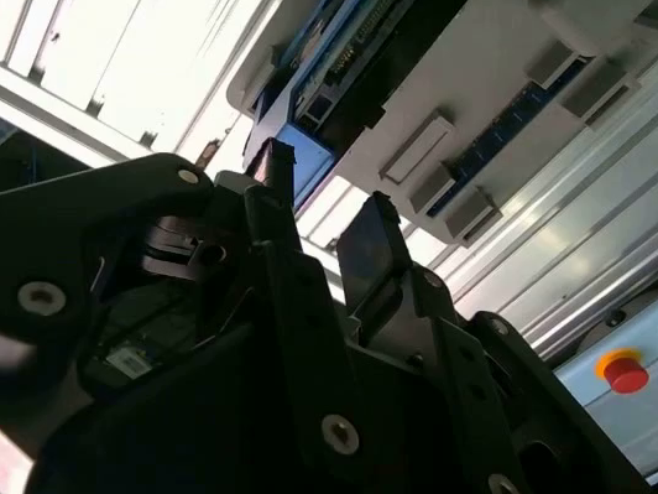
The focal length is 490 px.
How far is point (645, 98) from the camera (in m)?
0.323
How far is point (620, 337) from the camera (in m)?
0.388
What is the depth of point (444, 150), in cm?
33.3
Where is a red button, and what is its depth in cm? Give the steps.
Position in the image: (628, 378)
Edges: (612, 389), (639, 363)
Size in pixels = sqrt((639 - 612)^2 + (389 - 363)^2) = 37 px
Actual size: about 2.9 cm
Depth = focal length * actual size / size in pixels = 490 * 2.9 / 37 = 38.4 cm
